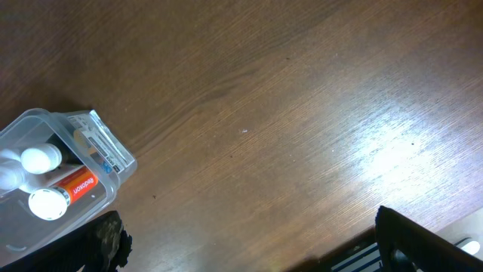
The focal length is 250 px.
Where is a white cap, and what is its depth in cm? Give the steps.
Location: (41, 158)
Edges: (36, 145), (46, 172)
Size in pixels = sqrt((46 - 36)^2 + (172 - 145)^2) = 29 px
Real size ≈ 3.0 cm
Depth = focal length * real size / size in pixels = 250 * 3.0 / 29 = 25.9 cm
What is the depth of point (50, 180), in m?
0.281
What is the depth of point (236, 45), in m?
0.332
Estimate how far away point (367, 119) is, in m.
0.353
